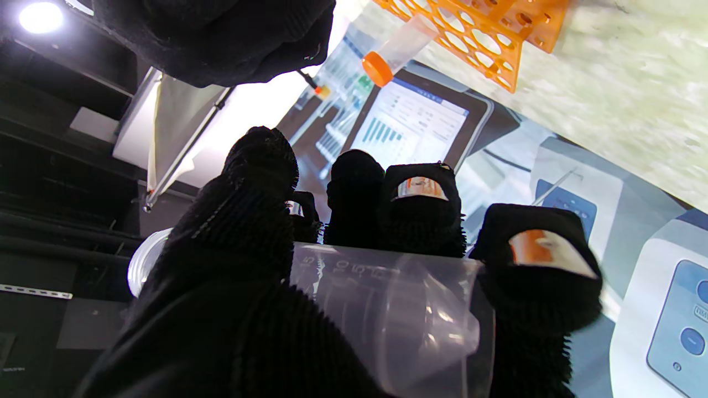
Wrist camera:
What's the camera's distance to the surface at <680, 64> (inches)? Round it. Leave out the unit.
7
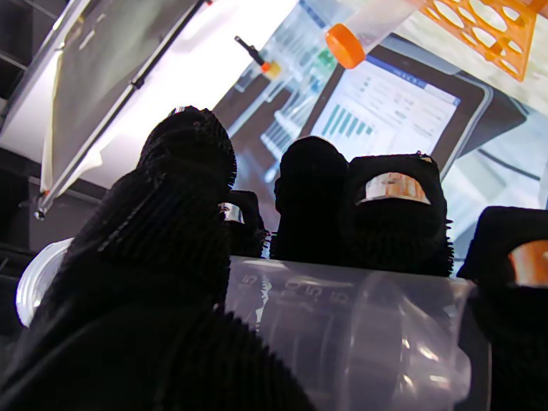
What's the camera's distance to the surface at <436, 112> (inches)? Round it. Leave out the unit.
28
